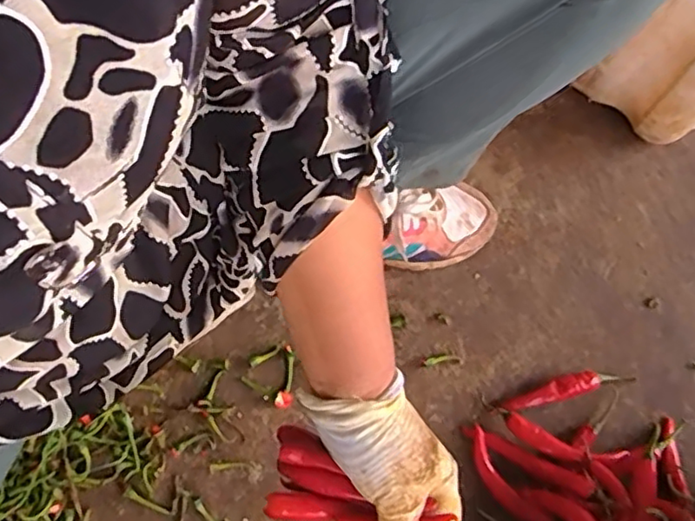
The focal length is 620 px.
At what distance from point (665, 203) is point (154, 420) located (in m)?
0.545

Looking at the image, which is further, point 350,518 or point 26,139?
point 350,518

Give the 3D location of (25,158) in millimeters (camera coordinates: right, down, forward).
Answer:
(-86, -27, 164)

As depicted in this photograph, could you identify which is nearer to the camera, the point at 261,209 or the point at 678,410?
the point at 261,209

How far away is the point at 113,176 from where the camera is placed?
0.186 metres

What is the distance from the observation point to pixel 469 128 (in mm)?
405

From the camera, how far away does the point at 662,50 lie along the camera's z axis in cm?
54.8

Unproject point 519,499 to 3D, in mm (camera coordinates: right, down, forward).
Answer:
(146, 203, 537)

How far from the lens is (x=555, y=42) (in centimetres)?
33.7

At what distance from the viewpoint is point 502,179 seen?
2.138 ft

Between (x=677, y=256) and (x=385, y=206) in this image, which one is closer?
(x=385, y=206)

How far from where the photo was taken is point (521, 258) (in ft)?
2.051

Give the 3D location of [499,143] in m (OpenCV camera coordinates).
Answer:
(0.160, -0.123, 0.665)

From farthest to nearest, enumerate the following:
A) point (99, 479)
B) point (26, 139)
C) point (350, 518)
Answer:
point (99, 479) → point (350, 518) → point (26, 139)

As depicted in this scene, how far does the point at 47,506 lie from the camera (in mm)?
523

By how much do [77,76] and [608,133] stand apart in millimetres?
619

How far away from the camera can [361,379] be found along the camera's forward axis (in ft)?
1.169

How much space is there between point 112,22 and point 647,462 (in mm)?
505

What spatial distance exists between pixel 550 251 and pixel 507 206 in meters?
0.062

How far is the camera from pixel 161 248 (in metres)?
0.326

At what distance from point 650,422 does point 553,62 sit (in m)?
0.375

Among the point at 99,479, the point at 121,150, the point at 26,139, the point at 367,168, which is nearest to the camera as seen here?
the point at 26,139

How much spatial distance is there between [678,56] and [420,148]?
0.276 metres
